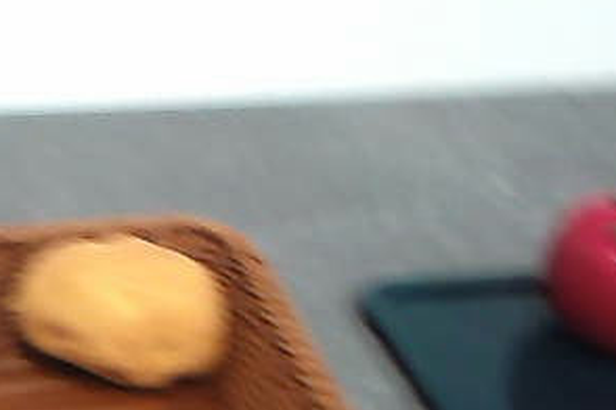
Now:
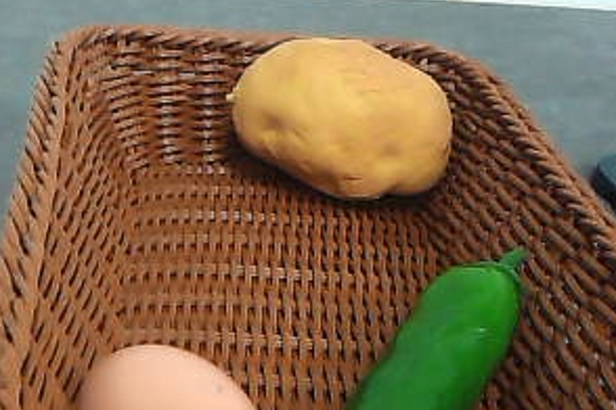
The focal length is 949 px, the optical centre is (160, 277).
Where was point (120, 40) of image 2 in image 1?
out of view
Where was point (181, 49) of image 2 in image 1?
out of view
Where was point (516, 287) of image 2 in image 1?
out of view
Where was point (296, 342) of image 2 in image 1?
out of view
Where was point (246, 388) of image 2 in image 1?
out of view
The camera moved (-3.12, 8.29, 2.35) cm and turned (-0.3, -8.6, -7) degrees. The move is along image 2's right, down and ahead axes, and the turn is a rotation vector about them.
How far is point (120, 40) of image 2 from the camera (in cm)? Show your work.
Same point in image 1: out of view, so can't triangulate
Estimated depth ≈ 42.8 cm
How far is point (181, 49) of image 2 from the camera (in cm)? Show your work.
Same point in image 1: out of view, so can't triangulate
Estimated depth ≈ 43.3 cm
